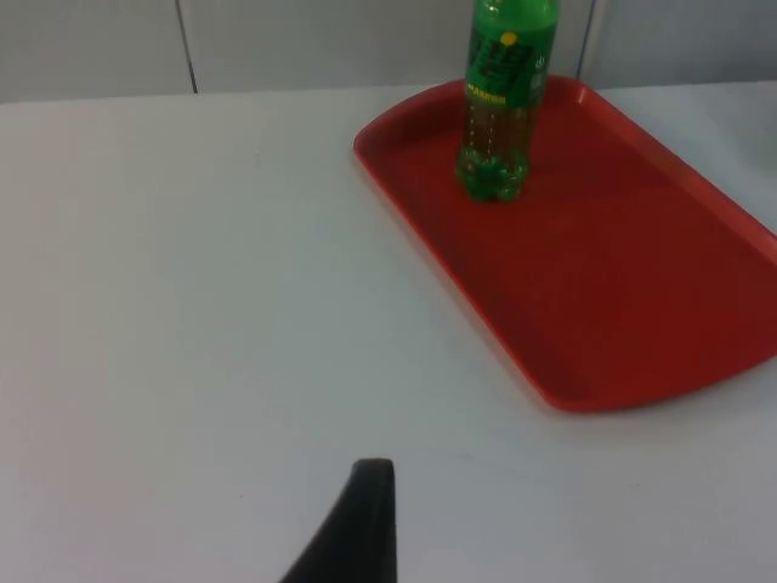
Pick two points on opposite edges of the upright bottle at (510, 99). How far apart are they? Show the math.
True size ≈ 5.6 cm
Opposite edges: (466, 94), (540, 103)
Size in the image = √((540 − 466)² + (103 − 94)²) = 75 px
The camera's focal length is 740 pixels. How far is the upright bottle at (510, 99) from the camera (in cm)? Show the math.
Depth = focal length × true size / size in the image = 740 × 5.6 / 75 = 55.3 cm
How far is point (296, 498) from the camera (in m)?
0.442
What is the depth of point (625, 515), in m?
0.441
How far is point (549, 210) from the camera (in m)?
0.629
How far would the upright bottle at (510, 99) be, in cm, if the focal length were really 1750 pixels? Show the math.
Depth = focal length × true size / size in the image = 1750 × 5.6 / 75 = 130.7 cm
